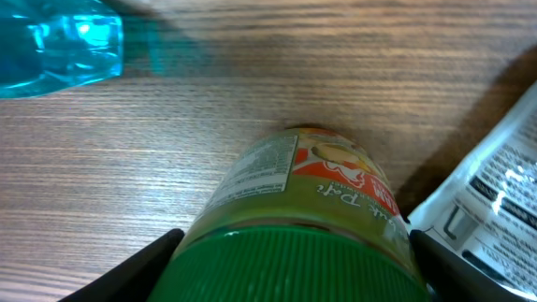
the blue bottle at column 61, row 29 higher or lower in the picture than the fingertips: higher
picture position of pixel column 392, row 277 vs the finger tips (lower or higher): lower
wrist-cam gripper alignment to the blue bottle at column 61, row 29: 2.7 in left / 2.4 in up
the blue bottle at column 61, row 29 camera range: 3.4 in
